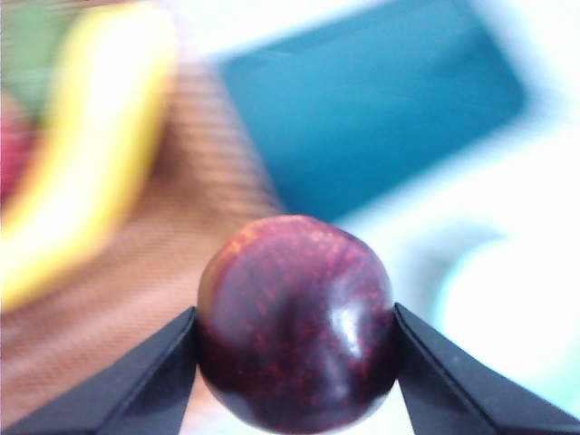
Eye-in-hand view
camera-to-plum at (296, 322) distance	9.6cm
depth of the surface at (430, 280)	30.2cm
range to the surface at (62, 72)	23.2cm
